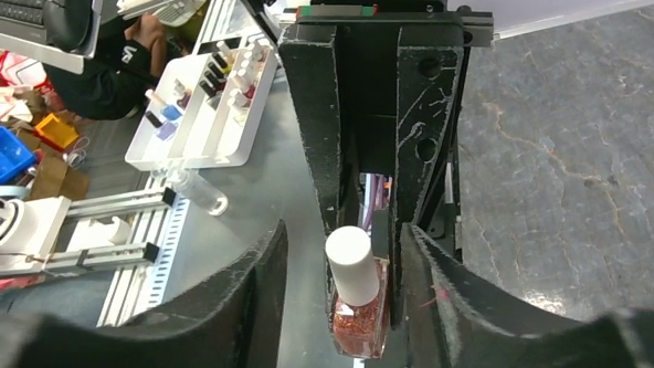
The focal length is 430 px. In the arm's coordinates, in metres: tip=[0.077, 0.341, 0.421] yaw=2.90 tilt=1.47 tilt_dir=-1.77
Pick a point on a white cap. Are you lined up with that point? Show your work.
White cap: at (347, 246)
Spot straight below the gripper: (345, 235)
Gap right in the picture ≈ 0.001 m
Gap up in the picture ≈ -0.004 m
Picture right, in the arm's axes = (cos(yaw), sin(yaw)) = (cos(2.90), sin(2.90)) = (-0.971, 0.239)
Picture up, in the arm's axes = (-sin(yaw), cos(yaw)) = (-0.239, -0.971)
Move = gap right × picture right + gap up × picture up = 0.001 × (-0.971, 0.239) + (-0.004) × (-0.239, -0.971) = (0.000, 0.004) m
Goal = tip + move = (0.077, 0.341) + (0.000, 0.004) = (0.077, 0.345) m
Length of the move = √(0.000² + 0.004²) = 0.004 m
Lined up (within 0.02 m)? 0.004 < 0.02, so yes
